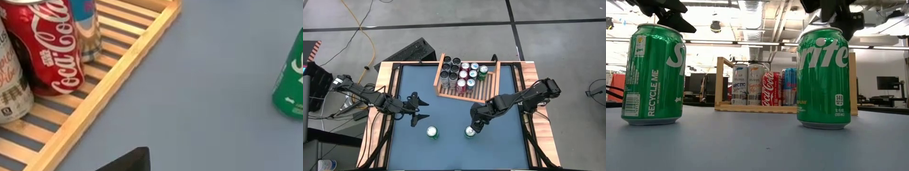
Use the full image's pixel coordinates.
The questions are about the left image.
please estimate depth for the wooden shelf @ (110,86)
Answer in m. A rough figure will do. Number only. 0.38
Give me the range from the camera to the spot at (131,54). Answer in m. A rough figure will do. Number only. 0.42
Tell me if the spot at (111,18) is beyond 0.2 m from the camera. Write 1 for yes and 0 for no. 1
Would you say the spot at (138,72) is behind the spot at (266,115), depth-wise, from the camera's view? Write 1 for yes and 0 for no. 1
